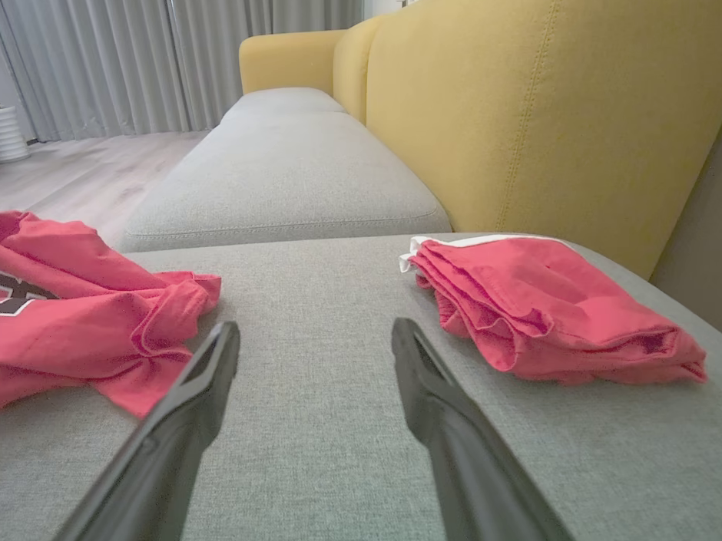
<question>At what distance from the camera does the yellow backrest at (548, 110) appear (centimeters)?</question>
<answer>The depth is 51 cm.</answer>
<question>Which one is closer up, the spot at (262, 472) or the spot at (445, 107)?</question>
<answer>The spot at (262, 472) is closer.</answer>
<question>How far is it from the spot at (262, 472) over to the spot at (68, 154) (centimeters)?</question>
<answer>My estimate is 346 cm.</answer>
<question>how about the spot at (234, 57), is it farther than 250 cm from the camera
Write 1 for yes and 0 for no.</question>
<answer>1</answer>
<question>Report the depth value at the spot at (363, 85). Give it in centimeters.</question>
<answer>156 cm, roughly.</answer>
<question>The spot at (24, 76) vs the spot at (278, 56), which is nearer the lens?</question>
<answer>The spot at (278, 56).</answer>
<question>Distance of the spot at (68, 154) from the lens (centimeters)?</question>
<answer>267 cm.</answer>
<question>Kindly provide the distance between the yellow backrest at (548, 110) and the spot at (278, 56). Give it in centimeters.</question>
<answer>It comes to 247 cm.</answer>
